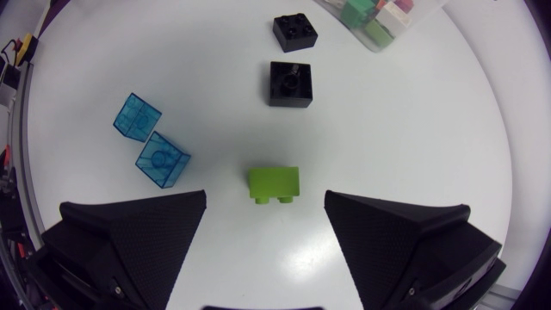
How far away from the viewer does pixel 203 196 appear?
0.333 ft

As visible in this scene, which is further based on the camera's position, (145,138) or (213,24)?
(213,24)

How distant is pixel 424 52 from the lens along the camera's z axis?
0.607ft

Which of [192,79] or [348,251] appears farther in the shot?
[192,79]

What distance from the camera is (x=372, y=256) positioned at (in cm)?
5.6

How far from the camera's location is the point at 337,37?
0.176m

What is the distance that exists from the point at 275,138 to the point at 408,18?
6.24 inches

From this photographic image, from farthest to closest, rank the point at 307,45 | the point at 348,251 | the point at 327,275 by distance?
the point at 307,45, the point at 327,275, the point at 348,251

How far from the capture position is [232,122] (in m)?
0.157

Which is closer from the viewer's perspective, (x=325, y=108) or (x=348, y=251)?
(x=348, y=251)

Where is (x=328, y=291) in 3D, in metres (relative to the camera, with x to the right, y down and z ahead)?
(0.056, 0.136, 0.138)

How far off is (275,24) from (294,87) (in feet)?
0.243

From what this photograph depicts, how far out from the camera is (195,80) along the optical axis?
0.526 ft

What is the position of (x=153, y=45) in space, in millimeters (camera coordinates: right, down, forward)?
(-123, -108, 165)

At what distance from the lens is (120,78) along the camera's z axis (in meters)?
0.158

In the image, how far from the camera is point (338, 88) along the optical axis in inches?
6.54

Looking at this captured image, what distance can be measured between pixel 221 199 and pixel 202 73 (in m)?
0.110

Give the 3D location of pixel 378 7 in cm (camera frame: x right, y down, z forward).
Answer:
(10.0, -12.4, 12.2)

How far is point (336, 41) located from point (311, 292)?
9.68 inches

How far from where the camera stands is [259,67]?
0.165 m

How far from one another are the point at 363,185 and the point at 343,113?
6.6cm

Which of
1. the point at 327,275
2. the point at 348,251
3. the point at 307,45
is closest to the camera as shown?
the point at 348,251

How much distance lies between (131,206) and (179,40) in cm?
17.9
